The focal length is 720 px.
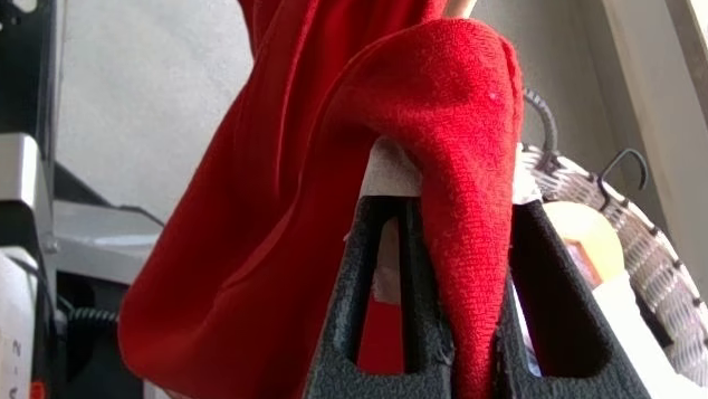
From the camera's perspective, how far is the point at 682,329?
0.692m

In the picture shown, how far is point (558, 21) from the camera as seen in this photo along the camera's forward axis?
50.76 inches

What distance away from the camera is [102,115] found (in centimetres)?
109.3

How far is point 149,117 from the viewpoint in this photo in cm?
110.2

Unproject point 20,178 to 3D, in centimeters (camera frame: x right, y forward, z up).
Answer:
(-23.3, 51.2, 1.6)

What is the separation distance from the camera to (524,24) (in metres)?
1.279

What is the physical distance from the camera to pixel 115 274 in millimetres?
713

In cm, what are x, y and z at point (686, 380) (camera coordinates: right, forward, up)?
(29.6, 63.1, -16.0)

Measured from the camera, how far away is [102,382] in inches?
27.10

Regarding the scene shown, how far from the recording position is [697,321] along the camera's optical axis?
0.675m

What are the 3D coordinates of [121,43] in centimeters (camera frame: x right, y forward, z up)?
(-36.9, 115.2, 25.0)

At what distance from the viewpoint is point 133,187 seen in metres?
1.050
